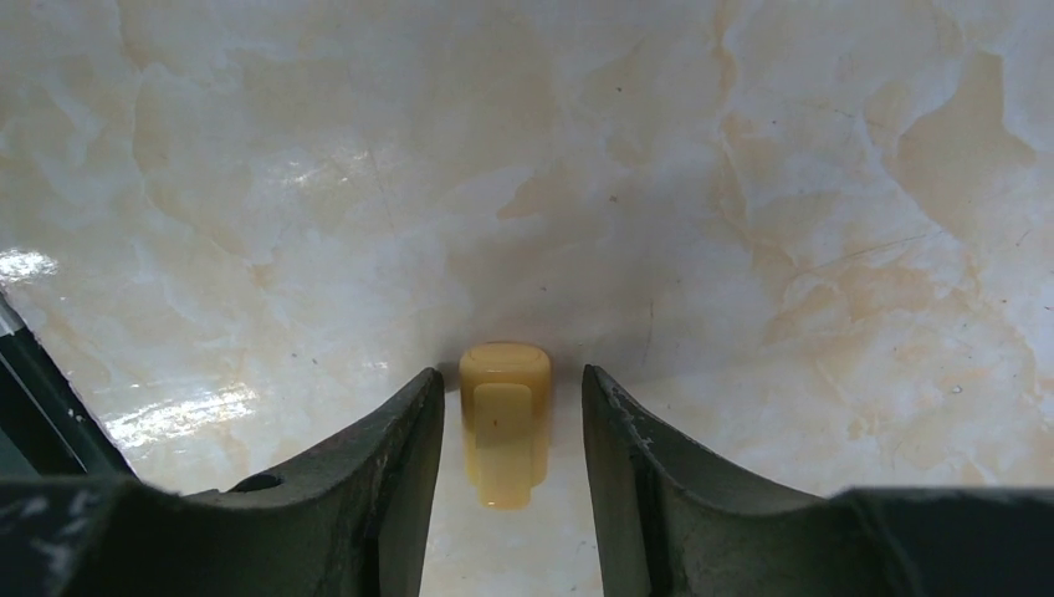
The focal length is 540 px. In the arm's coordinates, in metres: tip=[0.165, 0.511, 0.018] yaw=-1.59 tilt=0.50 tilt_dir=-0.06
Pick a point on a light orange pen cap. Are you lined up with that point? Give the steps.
Light orange pen cap: pixel (505, 424)
Spot straight below the gripper: (513, 376)
Error right in the picture ≈ -0.002 m
Error up in the picture ≈ -0.005 m
Picture right, in the arm's axes = (cos(yaw), sin(yaw)) = (cos(-1.59), sin(-1.59)) = (-0.019, -1.000)
Picture up, in the arm's axes = (-sin(yaw), cos(yaw)) = (1.000, -0.019)
Move = error right × picture right + error up × picture up = -0.002 × (-0.019, -1.000) + (-0.005) × (1.000, -0.019) = (-0.005, 0.002) m
Target = tip + move = (0.165, 0.511) + (-0.005, 0.002) = (0.160, 0.513) m
Length of the move = √((-0.005)² + 0.002²) = 0.005 m
Lined up (within 0.02 m)? 0.005 < 0.02, so yes
